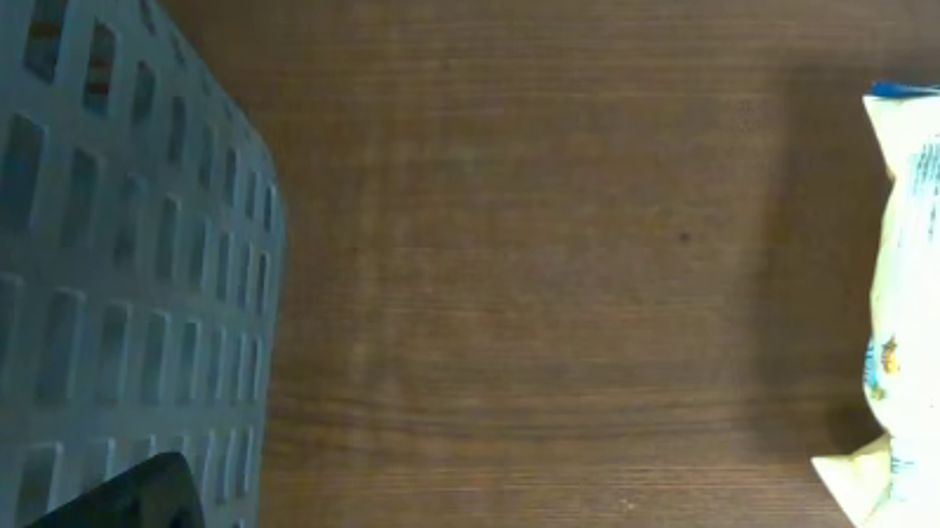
Input: Is the gripper going to be short of the grey perforated basket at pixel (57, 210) even after moving 0.19 m in the direction it points? Answer in JSON.
Output: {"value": false}
Input: How far is the grey perforated basket laterally from where the fingertips are (m)? Answer in JSON. Positive means right.
Output: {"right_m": -0.127}
